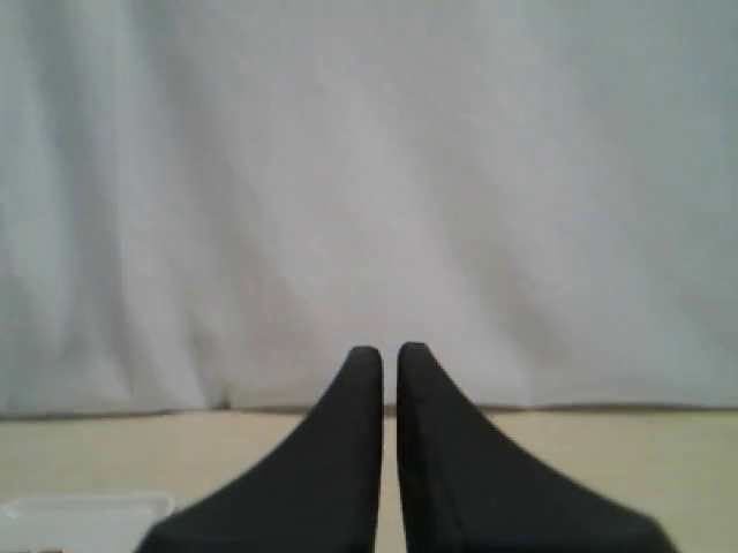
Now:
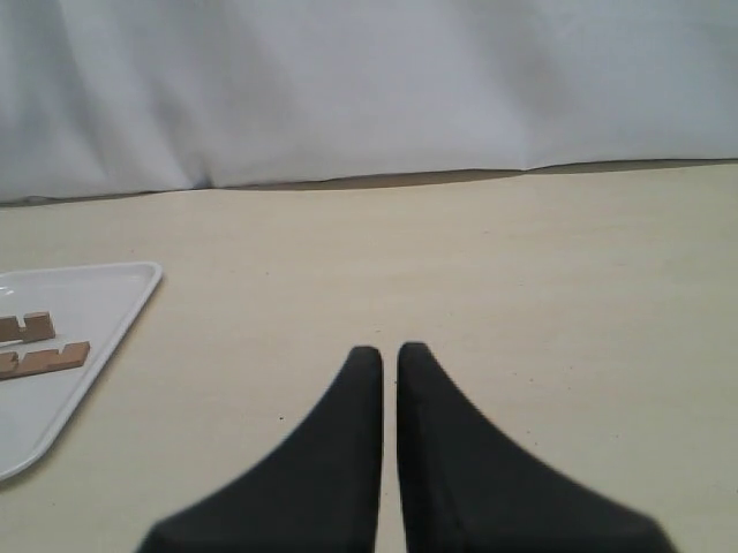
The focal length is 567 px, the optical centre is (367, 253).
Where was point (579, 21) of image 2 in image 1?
[567, 282]
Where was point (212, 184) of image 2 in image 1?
[230, 406]
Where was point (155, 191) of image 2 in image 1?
[174, 411]
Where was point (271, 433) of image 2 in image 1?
out of view
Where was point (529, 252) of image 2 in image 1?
hidden
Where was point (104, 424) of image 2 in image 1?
out of view
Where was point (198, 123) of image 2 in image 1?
[224, 350]
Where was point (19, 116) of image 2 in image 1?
[60, 338]
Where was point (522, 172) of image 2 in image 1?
[527, 409]
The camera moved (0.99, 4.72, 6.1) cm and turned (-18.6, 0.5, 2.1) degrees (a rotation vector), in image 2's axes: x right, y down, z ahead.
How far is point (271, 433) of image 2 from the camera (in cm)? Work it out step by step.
Same point in image 1: out of view, so can't triangulate
Depth by eye ≈ 37.3 cm
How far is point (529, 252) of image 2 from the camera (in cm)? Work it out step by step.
Same point in image 1: hidden, so can't triangulate
Depth by eye ≈ 53.2 cm
